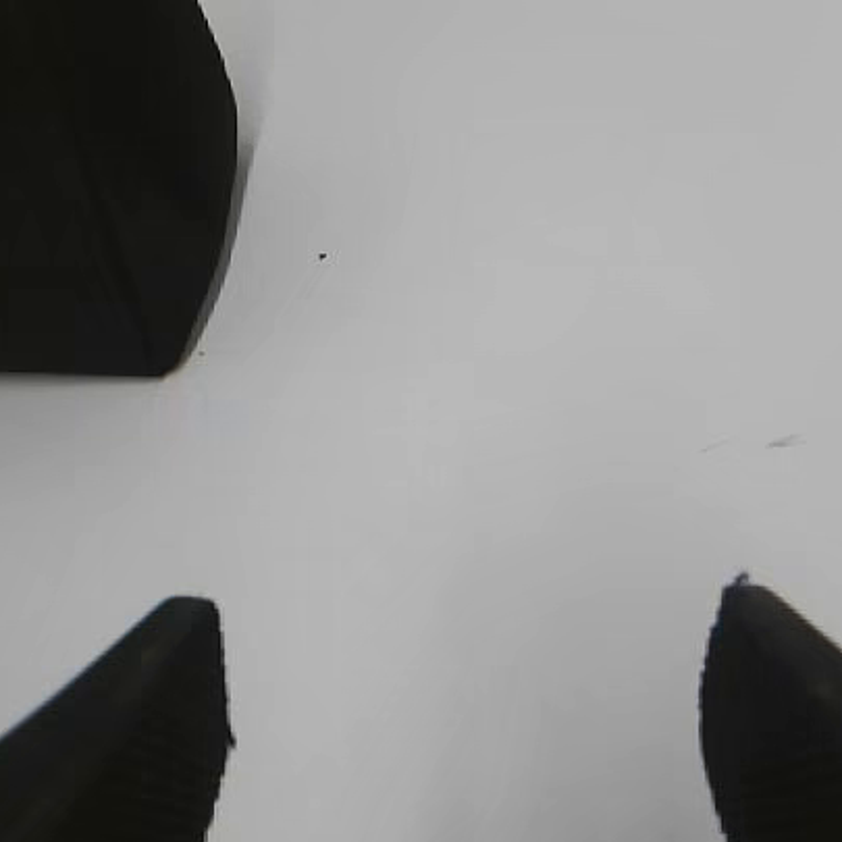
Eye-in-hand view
**Question:** What advance is still needed to bring the fingertips level with the black bag at (38,190)?
**Answer:** Roughly 275 mm

**Question:** Q: lateral offset of the black bag at (38,190) from the end effector's fingertips.
**Answer:** Left 147 mm

**Question:** Operator here: in the gripper camera, should I jog up or down to aim at the black bag at (38,190)?
**Answer:** Up

